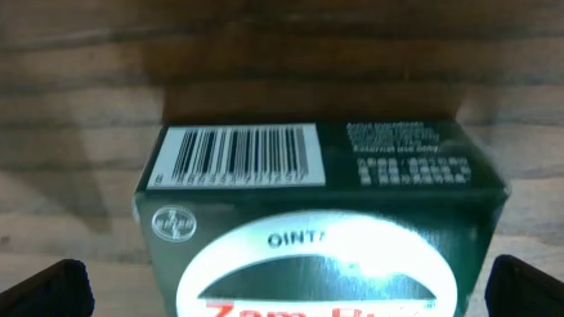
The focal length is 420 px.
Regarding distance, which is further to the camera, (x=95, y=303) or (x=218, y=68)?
(x=95, y=303)

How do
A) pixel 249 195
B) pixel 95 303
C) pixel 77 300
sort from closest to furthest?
pixel 249 195
pixel 77 300
pixel 95 303

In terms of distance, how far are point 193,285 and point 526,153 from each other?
0.255 feet

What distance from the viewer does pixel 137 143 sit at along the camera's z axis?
0.092 meters

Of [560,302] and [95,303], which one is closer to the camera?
[560,302]

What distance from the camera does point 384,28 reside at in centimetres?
7.8

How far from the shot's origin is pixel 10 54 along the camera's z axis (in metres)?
0.080

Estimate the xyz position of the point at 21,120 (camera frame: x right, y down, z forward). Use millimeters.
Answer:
(-56, -8, 88)

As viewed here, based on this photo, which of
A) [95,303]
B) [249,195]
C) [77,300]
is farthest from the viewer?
[95,303]

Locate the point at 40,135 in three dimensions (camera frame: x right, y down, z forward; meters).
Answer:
(-0.053, -0.005, 0.091)

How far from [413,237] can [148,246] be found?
0.046 metres

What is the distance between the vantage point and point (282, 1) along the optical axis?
0.245 ft

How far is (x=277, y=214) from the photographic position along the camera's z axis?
0.229 feet

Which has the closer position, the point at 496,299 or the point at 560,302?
the point at 560,302

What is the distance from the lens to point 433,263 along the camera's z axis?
0.249ft

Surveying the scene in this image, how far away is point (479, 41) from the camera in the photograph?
0.261 ft

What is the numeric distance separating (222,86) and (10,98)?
0.044 meters

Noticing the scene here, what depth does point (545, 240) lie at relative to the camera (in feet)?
0.365

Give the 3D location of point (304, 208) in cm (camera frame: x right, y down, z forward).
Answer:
(0.4, 0.8, 6.9)

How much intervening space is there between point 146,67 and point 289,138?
0.104 ft

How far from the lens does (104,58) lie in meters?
0.081
